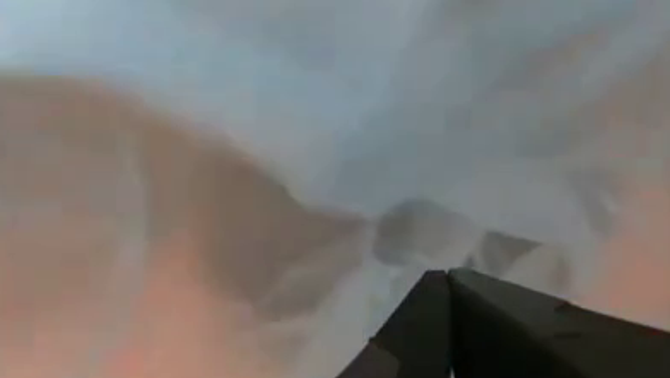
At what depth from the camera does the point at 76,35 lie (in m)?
0.213

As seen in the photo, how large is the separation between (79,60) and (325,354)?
143mm

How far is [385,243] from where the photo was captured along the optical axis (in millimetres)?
211

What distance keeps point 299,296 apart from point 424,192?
0.208ft

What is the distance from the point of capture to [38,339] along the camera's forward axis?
0.228m

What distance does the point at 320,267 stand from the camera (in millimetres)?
216

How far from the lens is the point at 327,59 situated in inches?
8.27

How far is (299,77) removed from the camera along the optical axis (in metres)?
0.211

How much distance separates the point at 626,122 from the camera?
0.708 feet

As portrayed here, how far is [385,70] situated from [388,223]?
0.058 m

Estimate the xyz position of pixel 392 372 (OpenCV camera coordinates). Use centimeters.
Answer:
(0.7, 2.2, 6.6)

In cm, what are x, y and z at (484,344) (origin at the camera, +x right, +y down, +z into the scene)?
(2.0, 2.1, 7.1)

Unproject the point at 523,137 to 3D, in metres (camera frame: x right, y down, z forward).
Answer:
(0.075, -0.020, 0.212)

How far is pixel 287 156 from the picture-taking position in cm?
21.2

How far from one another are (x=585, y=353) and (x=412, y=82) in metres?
0.160

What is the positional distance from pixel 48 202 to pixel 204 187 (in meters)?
0.061

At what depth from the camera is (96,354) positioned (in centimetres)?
22.3

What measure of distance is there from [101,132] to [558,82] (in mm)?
177
